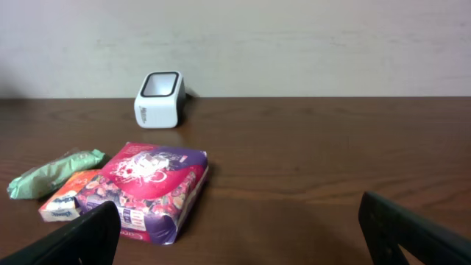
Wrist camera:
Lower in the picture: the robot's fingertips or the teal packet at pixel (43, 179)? the robot's fingertips
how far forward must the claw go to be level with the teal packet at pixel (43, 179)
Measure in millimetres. 196 millimetres
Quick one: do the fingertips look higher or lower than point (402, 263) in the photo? higher
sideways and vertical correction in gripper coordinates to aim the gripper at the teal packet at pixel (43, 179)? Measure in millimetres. 264 millimetres left / 124 millimetres down
